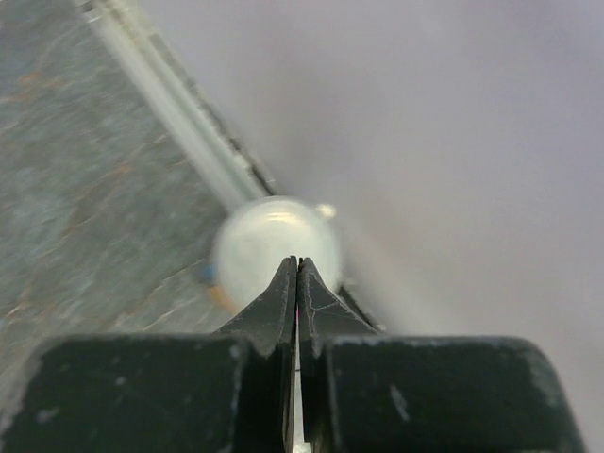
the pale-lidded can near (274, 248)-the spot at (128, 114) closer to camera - The pale-lidded can near (274, 248).
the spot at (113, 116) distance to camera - 310 millimeters.
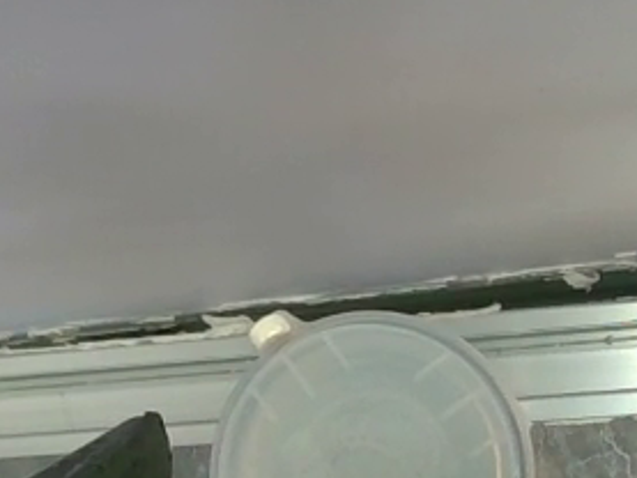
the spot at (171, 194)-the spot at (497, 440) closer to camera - The spot at (497, 440).
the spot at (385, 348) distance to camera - 179 millimeters.
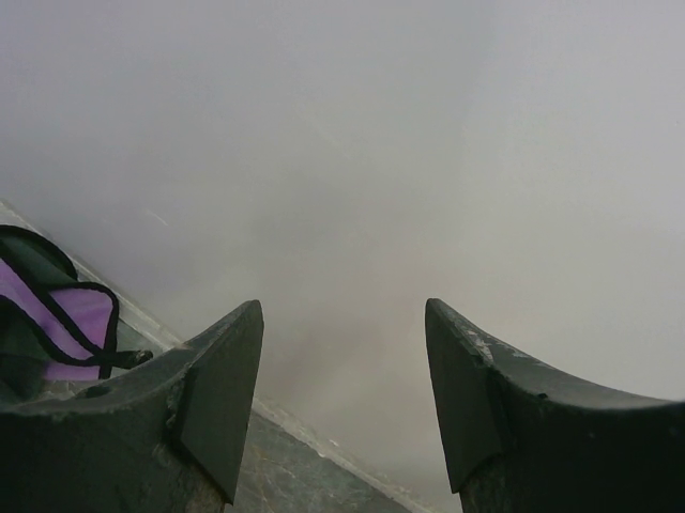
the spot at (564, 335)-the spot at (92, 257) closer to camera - The spot at (564, 335).
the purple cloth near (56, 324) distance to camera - 370 millimeters.
